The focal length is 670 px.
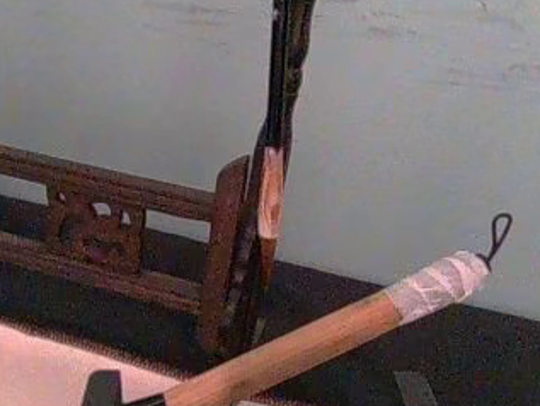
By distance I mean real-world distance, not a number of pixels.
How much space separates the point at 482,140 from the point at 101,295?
0.811ft

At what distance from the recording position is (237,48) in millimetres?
428

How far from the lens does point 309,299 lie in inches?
16.95

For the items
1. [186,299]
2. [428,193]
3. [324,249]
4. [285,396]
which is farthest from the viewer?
[324,249]

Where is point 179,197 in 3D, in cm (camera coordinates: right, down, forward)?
(-3.9, -0.3, 28.9)

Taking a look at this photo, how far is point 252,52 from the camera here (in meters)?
0.427

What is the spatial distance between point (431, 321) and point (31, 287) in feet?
0.795

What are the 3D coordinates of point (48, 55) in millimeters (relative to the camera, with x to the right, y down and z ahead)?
(-155, -103, 457)

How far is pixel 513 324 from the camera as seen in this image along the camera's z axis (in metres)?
0.435

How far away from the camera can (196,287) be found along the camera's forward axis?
30.4 cm

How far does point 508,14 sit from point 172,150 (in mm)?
229

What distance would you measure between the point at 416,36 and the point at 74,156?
0.252m

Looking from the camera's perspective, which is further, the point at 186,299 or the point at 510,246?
the point at 510,246

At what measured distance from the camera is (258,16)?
0.417m

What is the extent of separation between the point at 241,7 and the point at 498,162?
0.186 m

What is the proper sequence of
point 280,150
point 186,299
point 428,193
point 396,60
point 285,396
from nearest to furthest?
point 280,150 → point 186,299 → point 285,396 → point 396,60 → point 428,193

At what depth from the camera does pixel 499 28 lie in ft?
1.286

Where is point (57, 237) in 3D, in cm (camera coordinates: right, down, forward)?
(-10.1, 1.6, 31.3)

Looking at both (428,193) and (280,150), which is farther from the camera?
(428,193)

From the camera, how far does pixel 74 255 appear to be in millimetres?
313

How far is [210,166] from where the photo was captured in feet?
1.517

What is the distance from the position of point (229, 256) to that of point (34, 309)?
14.0cm
